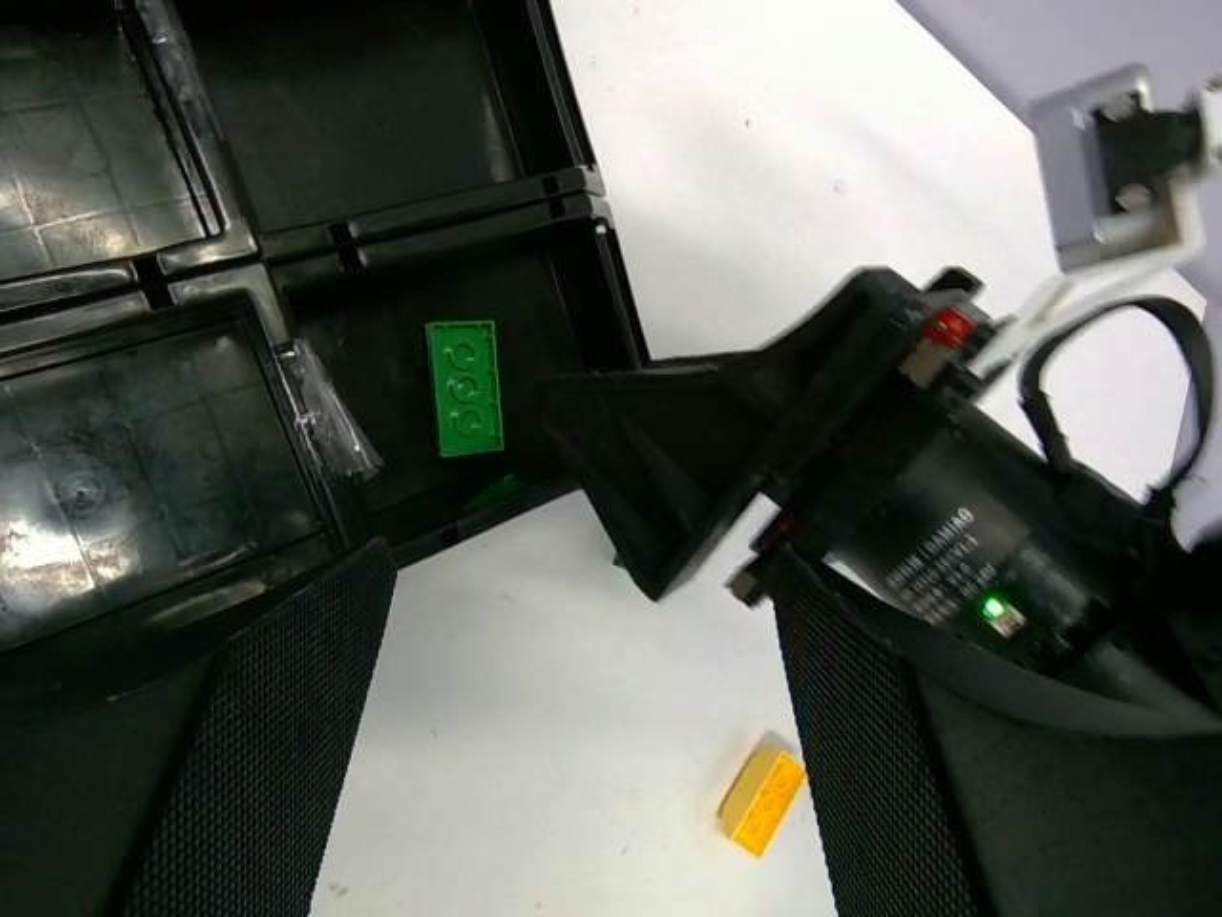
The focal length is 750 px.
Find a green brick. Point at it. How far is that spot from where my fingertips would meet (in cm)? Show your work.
Where the fingertips would meet: pixel (578, 552), depth ≈ 14.9 cm
Green brick: pixel (464, 373), depth ≈ 35.0 cm
Forward = object depth - fingertip depth = 35.0 - 14.9 = 20.1 cm
Right of the fingertips ≈ -6.1 cm
Down from the fingertips ≈ -6.0 cm
Straight-line distance = sqrt(forward^2 + right^2 + down^2) = sqrt(20.1^2 + (-6.1)^2 + (-6.0)^2) = 21.8 cm
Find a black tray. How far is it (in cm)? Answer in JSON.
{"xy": [537, 268], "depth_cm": 38.7}
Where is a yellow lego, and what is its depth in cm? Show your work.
Location: (760, 793)
Edges: (735, 842), (784, 753)
Apparent span = sqrt((784 - 735)^2 + (842 - 753)^2) = 102 px
True span ≈ 6.2 cm
Distance from the camera = focal length * true span / apparent span = 750 * 6.2 / 102 = 45.6 cm
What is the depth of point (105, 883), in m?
0.070
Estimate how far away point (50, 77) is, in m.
0.280
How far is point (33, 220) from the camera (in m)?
0.281
